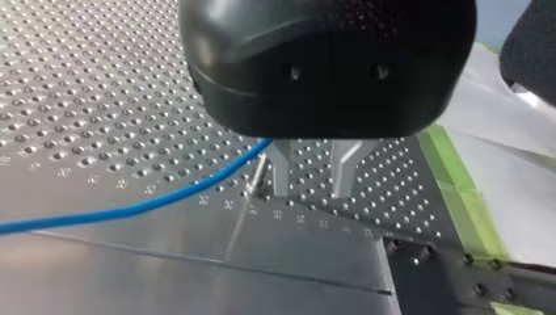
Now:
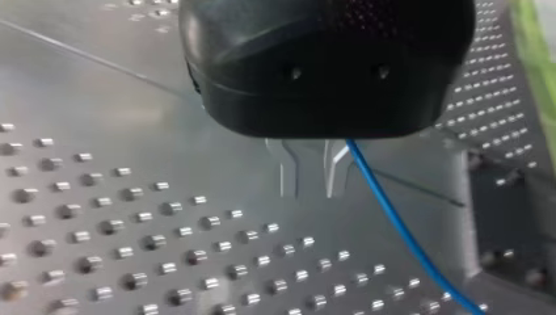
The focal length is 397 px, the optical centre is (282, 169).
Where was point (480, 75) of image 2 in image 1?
[382, 155]
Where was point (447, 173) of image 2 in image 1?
[371, 263]
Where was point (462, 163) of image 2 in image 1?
[381, 250]
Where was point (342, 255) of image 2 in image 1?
out of view
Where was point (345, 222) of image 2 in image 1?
out of view
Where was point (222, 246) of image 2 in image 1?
out of view
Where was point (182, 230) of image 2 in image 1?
out of view
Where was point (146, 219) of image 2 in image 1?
out of view
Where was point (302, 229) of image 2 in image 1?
out of view
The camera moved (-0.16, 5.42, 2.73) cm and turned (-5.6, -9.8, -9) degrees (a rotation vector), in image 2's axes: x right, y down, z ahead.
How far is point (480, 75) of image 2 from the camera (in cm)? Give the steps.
Match in image 1: (382, 155)
Lens distortion: small
With the camera's turn undone = (382, 155) rotated by (5.6, 9.8, 9) degrees = (463, 136)
Parallax in y = 136 - 75 = 61 px
Pixels from centre = 136 - 169 = -33 px
Depth = (focal length × move down - pixels from centre × move ahead) / parallax = (397 × 5.42 - (-33) × 2.73) / 61 = (2151.74 - (-90.09)) / 61 = 2241.83 / 61 = 36.8 cm
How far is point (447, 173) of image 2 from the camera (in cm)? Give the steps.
Match in image 1: (371, 263)
Lens distortion: small
With the camera's turn undone = (371, 263) rotated by (5.6, 9.8, 9) degrees = (429, 245)
Parallax in y = 245 - 173 = 72 px
Pixels from centre = 245 - 169 = 76 px
Depth = (focal length × move down - pixels from centre × move ahead) / parallax = (397 × 5.42 - 76 × 2.73) / 72 = (2151.74 - 207.48) / 72 = 1944.26 / 72 = 27.0 cm
